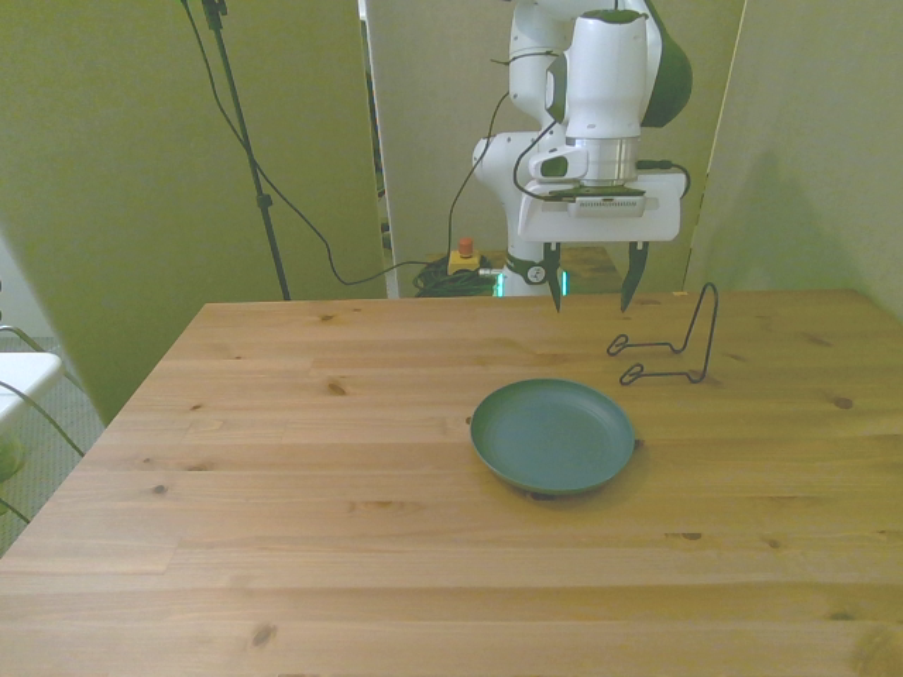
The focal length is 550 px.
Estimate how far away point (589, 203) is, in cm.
66.8
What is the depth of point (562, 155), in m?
0.64
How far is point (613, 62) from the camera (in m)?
0.58
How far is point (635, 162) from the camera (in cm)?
63.3
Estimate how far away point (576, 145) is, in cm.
62.9
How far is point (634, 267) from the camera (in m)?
0.70
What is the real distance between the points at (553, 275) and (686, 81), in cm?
28.3
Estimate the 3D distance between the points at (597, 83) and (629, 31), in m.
0.06
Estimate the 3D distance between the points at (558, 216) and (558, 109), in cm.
12.8
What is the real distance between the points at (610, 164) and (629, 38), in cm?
12.6
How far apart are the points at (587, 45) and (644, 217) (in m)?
0.21
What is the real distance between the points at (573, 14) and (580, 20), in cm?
23.3
